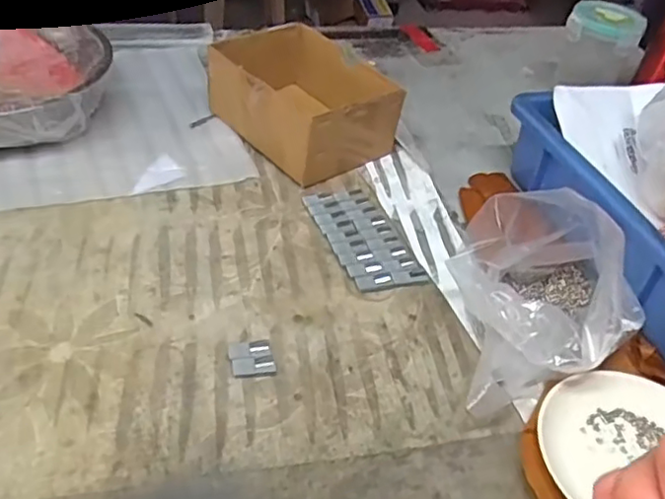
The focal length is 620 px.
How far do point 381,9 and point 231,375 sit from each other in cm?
254.8

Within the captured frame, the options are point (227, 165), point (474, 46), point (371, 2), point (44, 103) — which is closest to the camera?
point (44, 103)

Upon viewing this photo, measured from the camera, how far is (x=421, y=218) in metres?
0.559

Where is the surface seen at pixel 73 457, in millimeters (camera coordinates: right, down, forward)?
(-150, 120, 360)

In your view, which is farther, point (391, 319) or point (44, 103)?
point (44, 103)

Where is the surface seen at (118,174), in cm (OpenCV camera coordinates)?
(-19.0, -6.7, 55.3)

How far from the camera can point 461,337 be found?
1.487 ft

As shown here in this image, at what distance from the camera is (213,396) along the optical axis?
0.398 m

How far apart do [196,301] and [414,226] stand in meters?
0.204

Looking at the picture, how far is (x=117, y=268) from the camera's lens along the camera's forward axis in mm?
475

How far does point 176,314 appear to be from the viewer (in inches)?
17.52

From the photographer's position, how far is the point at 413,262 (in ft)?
1.650

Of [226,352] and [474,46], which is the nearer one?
[226,352]

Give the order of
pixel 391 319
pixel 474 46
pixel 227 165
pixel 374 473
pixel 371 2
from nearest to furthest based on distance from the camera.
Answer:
pixel 374 473
pixel 391 319
pixel 227 165
pixel 474 46
pixel 371 2

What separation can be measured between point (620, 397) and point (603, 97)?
0.995 ft

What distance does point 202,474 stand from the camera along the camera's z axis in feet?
1.175

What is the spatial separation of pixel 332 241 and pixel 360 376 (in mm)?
134

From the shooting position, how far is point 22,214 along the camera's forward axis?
50.4cm

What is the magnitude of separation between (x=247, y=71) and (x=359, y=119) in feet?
0.369

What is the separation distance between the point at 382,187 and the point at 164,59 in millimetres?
316

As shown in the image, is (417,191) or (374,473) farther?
(417,191)

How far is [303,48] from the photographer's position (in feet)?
2.079

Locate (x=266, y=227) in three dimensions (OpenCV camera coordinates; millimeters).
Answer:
(-56, -19, 527)
